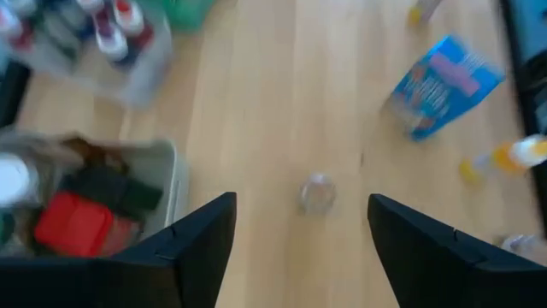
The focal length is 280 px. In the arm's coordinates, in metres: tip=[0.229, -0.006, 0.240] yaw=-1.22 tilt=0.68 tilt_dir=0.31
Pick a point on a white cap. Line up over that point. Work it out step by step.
White cap: pixel (18, 176)
Spot straight below the gripper: (278, 236)
Error right in the picture ≈ -0.242 m
Error up in the picture ≈ 0.046 m
Picture right, in the arm's axes = (cos(yaw), sin(yaw)) = (cos(-1.22), sin(-1.22)) = (0.344, -0.939)
Picture up, in the arm's axes = (-sin(yaw), cos(yaw)) = (0.939, 0.344)
Move = error right * picture right + error up * picture up = -0.242 * (0.344, -0.939) + 0.046 * (0.939, 0.344) = (-0.040, 0.243) m
New position = tip + move = (0.229, -0.006) + (-0.040, 0.243) = (0.189, 0.237) m
Length of the move = sqrt((-0.040)^2 + 0.243^2) = 0.246 m
Already lined up (within 0.02 m)? 0.246 >= 0.02, so no
